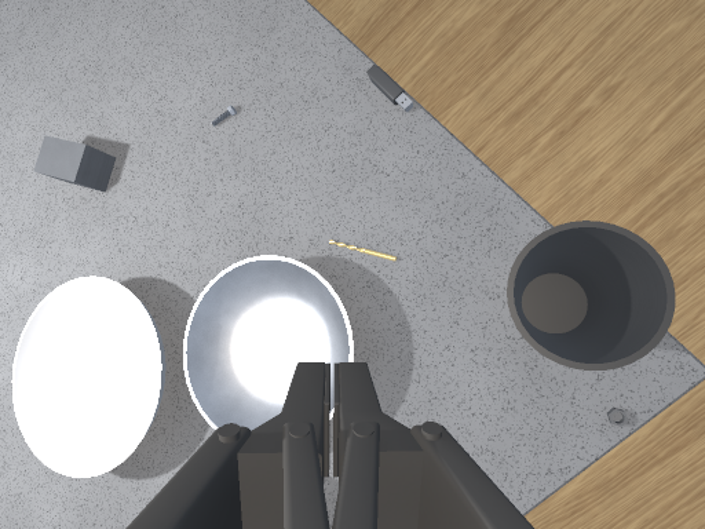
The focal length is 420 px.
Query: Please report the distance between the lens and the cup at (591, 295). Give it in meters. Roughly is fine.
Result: 0.27 meters or so.
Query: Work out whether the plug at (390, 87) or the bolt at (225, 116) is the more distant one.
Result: Probably the bolt.
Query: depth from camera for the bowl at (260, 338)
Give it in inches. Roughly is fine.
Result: I'd say 14 inches.
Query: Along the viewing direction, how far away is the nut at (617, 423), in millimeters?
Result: About 265 millimeters.
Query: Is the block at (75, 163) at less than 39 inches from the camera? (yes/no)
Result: Yes
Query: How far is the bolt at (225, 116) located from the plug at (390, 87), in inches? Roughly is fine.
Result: Roughly 6 inches.
